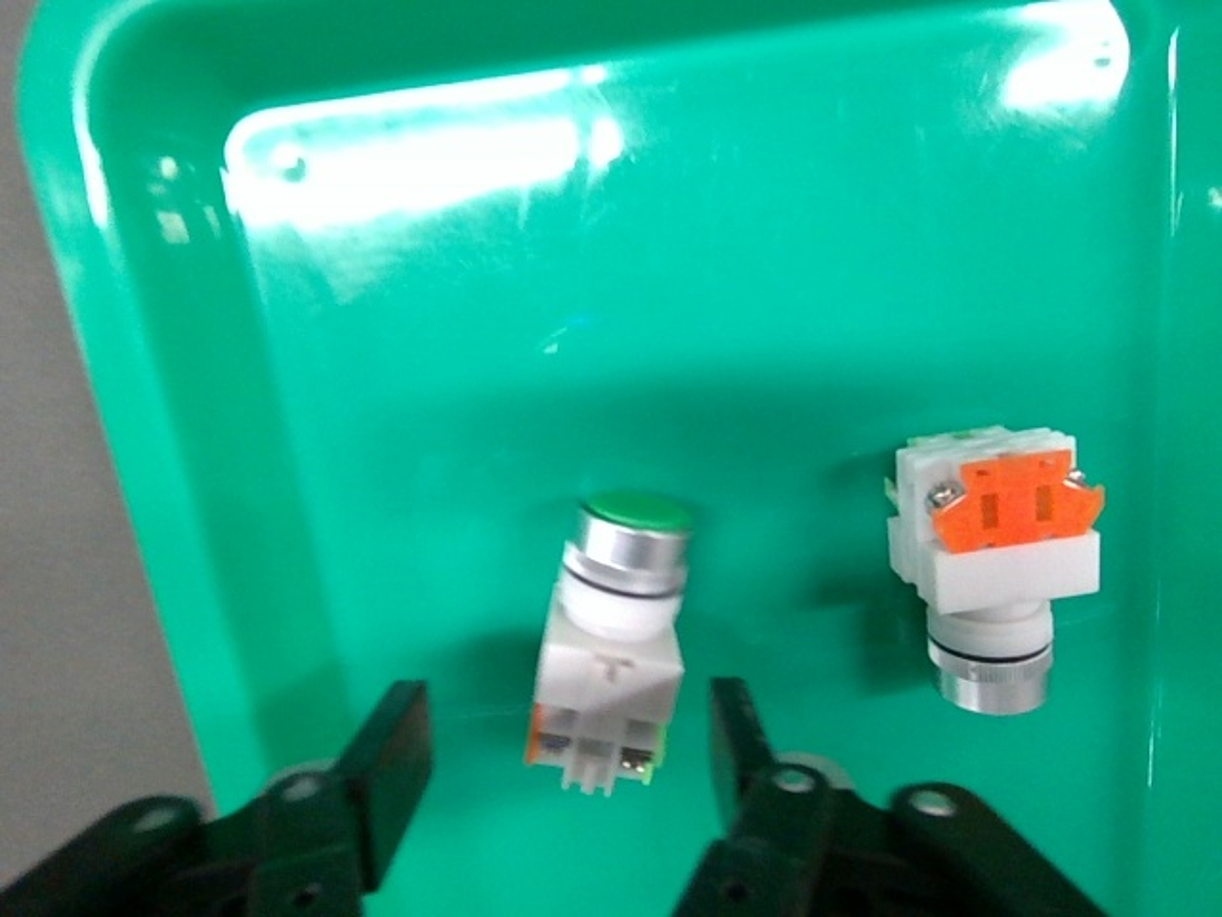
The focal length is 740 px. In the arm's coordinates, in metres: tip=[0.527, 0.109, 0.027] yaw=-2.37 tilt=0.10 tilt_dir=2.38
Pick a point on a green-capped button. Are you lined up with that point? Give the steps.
Green-capped button: pixel (611, 640)
Going straight down, the gripper lands at: (570, 746)
Error right in the image ≈ 0.010 m
Error up in the image ≈ 0.026 m
Image right, in the arm's axes = (cos(yaw), sin(yaw)) = (cos(-2.37), sin(-2.37)) = (-0.717, -0.697)
Image up, in the arm's axes = (-sin(yaw), cos(yaw)) = (0.697, -0.717)
Move = error right · image right + error up · image up = 0.010 · (-0.717, -0.697) + 0.026 · (0.697, -0.717) = (0.011, -0.026) m
New position = tip + move = (0.527, 0.109) + (0.011, -0.026) = (0.538, 0.083) m
Length of the move = √(0.011² + (-0.026)²) = 0.028 m
Lined up (within 0.02 m)? 0.028 ≥ 0.02, so no
